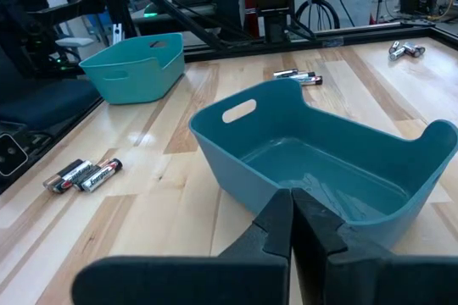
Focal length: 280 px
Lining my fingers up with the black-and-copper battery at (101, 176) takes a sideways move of 7.9 inches left.
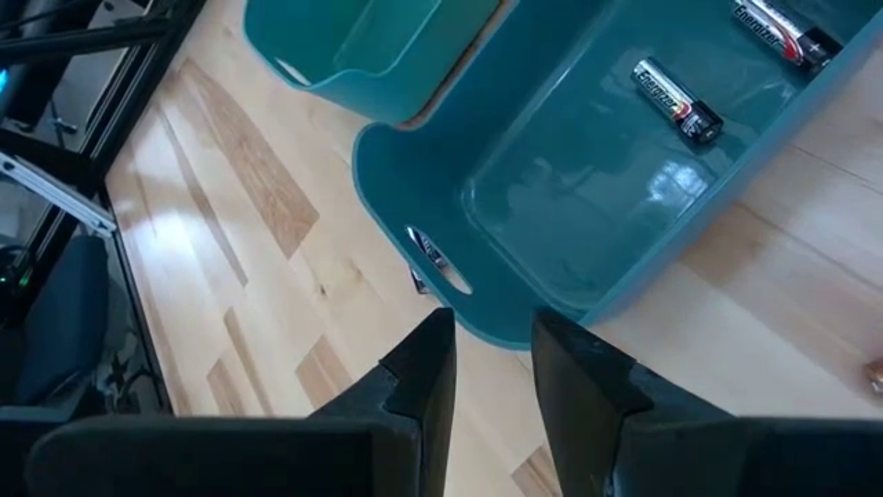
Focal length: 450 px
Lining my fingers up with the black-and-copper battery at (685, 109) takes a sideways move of 3.8 inches right.
